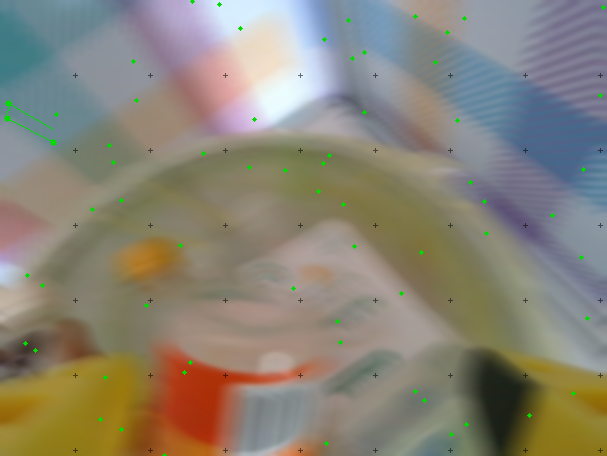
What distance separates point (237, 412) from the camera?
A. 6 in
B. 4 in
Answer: B.
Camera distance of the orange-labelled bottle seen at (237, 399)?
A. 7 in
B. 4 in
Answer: B.
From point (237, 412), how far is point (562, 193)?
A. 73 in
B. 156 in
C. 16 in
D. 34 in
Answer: C.
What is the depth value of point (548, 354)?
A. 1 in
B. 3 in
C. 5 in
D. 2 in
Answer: C.
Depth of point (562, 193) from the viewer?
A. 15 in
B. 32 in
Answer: A.
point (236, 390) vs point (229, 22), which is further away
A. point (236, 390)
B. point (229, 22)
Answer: B.
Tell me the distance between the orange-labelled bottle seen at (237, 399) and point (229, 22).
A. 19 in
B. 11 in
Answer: A.
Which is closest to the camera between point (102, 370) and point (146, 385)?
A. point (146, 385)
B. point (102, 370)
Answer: B.
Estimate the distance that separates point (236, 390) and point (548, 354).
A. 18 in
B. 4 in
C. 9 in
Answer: B.
